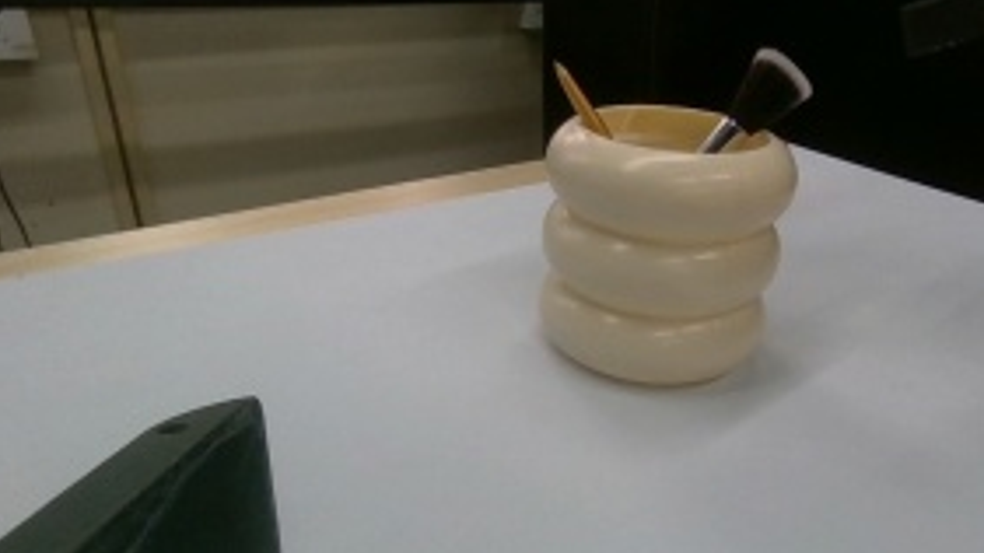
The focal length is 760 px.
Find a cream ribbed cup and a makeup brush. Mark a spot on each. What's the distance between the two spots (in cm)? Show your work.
Cream ribbed cup: at (656, 229), depth ≈ 28.5 cm
Makeup brush: at (775, 85), depth ≈ 30.0 cm
Gap across the image ≈ 7.8 cm
Depth gap = 30.0 - 28.5 = 1.5 cm
Straight-line distance = sqrt(gap across the image^2 + depth gap^2) = sqrt(7.8^2 + 1.5^2) = 7.9 cm
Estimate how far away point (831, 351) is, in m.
0.364
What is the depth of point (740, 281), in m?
0.304
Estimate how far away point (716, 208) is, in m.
0.278
